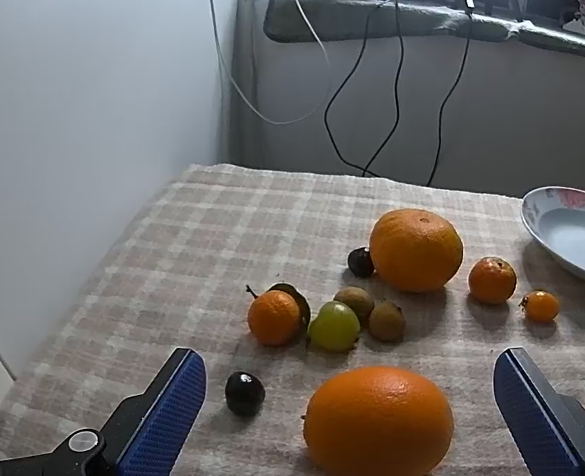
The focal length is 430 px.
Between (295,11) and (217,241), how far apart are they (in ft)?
1.482

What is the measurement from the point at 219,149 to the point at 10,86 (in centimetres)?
45.4

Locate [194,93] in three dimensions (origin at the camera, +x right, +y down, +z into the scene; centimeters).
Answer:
(-14.2, -20.1, 56.4)

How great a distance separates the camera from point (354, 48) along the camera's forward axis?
2.129 feet

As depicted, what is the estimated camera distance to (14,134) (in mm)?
259

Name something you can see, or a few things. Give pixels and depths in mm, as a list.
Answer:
- large orange [379, 426]: 182 mm
- small mandarin [275, 319]: 279 mm
- white panel [12, 90]: 246 mm
- dark cherry [244, 393]: 239 mm
- green grape [334, 325]: 278 mm
- tangerine [491, 280]: 304 mm

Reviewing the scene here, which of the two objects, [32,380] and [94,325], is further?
[94,325]

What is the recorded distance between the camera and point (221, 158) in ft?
2.314

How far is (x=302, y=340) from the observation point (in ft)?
0.960

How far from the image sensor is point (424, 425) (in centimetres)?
18.3

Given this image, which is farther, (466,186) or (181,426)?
(466,186)

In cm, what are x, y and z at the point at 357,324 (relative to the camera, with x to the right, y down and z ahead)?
(4.3, 5.9, 28.3)

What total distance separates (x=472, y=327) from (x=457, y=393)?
0.225 ft

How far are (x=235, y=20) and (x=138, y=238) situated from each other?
0.454 metres

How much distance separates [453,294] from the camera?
32.9 cm

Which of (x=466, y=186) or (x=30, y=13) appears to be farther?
(x=466, y=186)

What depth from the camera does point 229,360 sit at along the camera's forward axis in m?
0.278

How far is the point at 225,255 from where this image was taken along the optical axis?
1.236 ft
